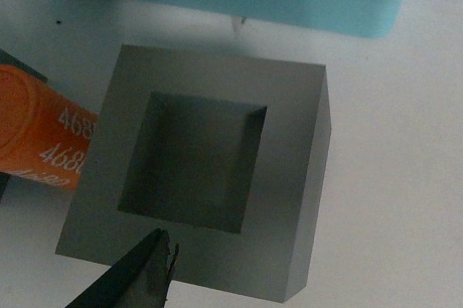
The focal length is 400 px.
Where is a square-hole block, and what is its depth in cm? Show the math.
Location: (297, 148)
Edges: (178, 279), (225, 56)
Span in pixels = sqrt((225 - 178)^2 + (279 - 56)^2) = 228 px
Actual span ≈ 9.1 cm
Distance from the camera = focal length * actual span / span in pixels = 400 * 9.1 / 228 = 16.0 cm
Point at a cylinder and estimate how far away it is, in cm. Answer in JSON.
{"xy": [20, 133], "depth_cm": 16.9}
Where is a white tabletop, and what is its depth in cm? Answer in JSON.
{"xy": [443, 118], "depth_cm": 23.1}
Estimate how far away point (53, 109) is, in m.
0.183
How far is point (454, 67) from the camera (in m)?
0.238
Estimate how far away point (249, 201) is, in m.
0.149
